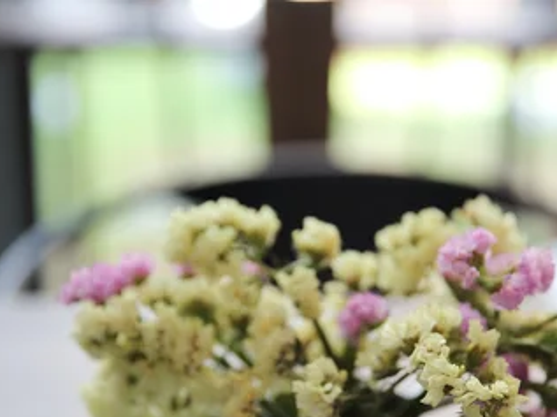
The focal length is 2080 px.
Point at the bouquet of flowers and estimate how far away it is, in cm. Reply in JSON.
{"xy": [352, 333], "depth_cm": 89.0}
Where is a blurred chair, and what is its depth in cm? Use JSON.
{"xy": [320, 199], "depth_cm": 156.7}
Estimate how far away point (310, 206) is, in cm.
156.6
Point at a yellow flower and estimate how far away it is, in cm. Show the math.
Pixel: (220, 236)
Opposite edges: (167, 243), (280, 226)
Apparent size = √((280 - 167)² + (243 - 226)²) = 114 px
True size ≈ 4.7 cm
Depth = focal length · true size / apparent size = 2080 · 4.7 / 114 = 85.8 cm
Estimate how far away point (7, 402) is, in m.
1.24
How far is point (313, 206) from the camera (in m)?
1.57
